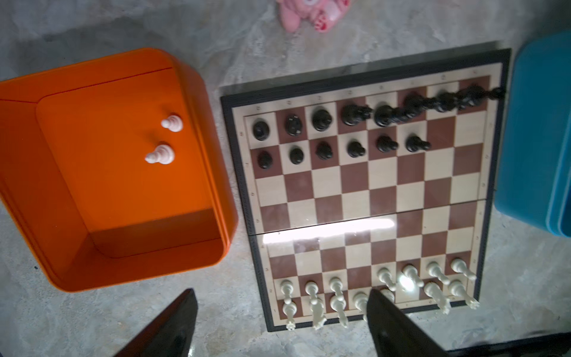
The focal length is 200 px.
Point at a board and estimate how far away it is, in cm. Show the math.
Position in the image: (409, 203)
Edges: (244, 216), (494, 175)
Size in the image = √((494 - 244)² + (216 - 175)²) = 253 px
Physical size ≈ 28.3 cm
Depth = focal length × physical size / size in the image = 200 × 28.3 / 253 = 22.4 cm
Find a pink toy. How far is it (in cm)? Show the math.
Position in the image: (324, 12)
Edges: (280, 16), (343, 16)
Size in the image = 343 - 280 = 63 px
Physical size ≈ 5.7 cm
Depth = focal length × physical size / size in the image = 200 × 5.7 / 63 = 18.1 cm
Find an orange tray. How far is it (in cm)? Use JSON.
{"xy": [116, 218], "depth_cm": 24.0}
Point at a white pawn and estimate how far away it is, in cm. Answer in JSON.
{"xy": [459, 265], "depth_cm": 24.4}
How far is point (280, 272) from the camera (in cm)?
25.1
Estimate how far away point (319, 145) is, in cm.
21.1
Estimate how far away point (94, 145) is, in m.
0.218
